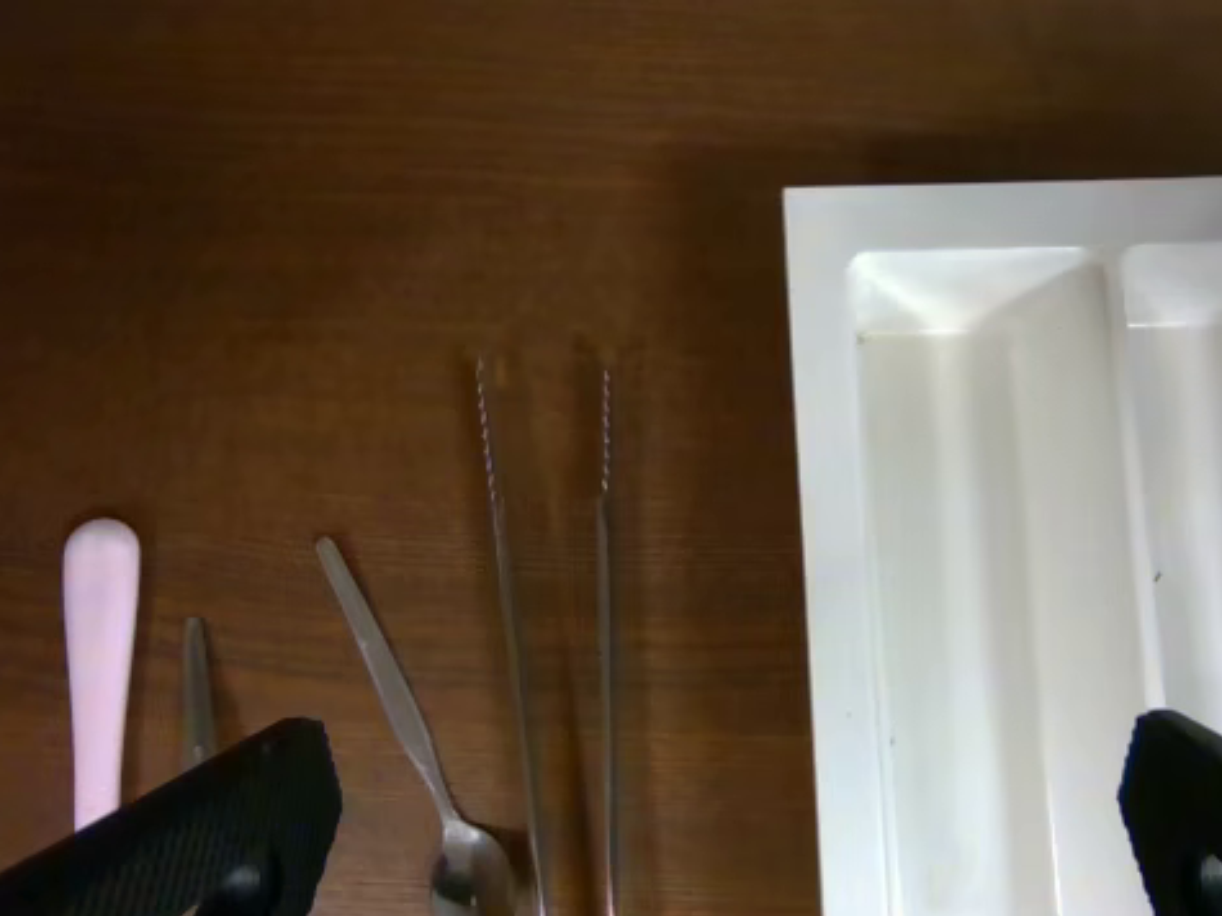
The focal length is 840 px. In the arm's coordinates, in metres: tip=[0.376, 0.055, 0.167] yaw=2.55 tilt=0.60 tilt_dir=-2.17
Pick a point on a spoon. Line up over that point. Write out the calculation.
Spoon: at (472, 878)
Where the gripper would land: (730, 648)
Gap right in the image ≈ -0.079 m
Gap up in the image ≈ -0.070 m
Image right, in the arm's axes = (cos(yaw), sin(yaw)) = (cos(2.55), sin(2.55)) = (-0.830, 0.558)
Image up, in the arm's axes = (-sin(yaw), cos(yaw)) = (-0.558, -0.830)
Move = gap right · image right + gap up · image up = -0.079 · (-0.830, 0.558) + (-0.070) · (-0.558, -0.830) = (0.105, 0.014) m
Target = tip + move = (0.376, 0.055) + (0.105, 0.014) = (0.481, 0.069) m
Length of the move = √(0.105² + 0.014²) = 0.106 m
Lined up to begin with (within 0.02 m)? 0.106 ≥ 0.02, so no
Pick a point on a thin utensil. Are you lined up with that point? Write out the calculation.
Thin utensil: at (495, 503)
Where the gripper would land: (730, 648)
Gap right in the image ≈ -0.077 m
Gap up in the image ≈ 0.046 m
Image right, in the arm's axes = (cos(yaw), sin(yaw)) = (cos(2.55), sin(2.55)) = (-0.830, 0.558)
Image up, in the arm's axes = (-sin(yaw), cos(yaw)) = (-0.558, -0.830)
Move = gap right · image right + gap up · image up = -0.077 · (-0.830, 0.558) + 0.046 · (-0.558, -0.830) = (0.038, -0.081) m
Target = tip + move = (0.376, 0.055) + (0.038, -0.081) = (0.414, -0.026) m
Length of the move = √(0.038² + (-0.081)²) = 0.089 m
Lined up (within 0.02 m)? 0.089 ≥ 0.02, so no
